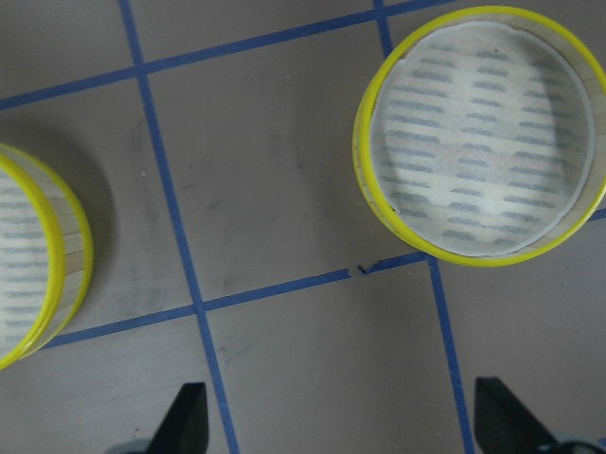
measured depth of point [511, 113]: 0.416 meters.
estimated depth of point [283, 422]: 0.453 meters.
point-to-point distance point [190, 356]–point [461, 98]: 0.367 meters.
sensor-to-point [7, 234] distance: 0.403 meters.
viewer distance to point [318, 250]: 0.439 meters.
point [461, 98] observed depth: 0.411 meters.
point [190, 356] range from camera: 0.446 meters.
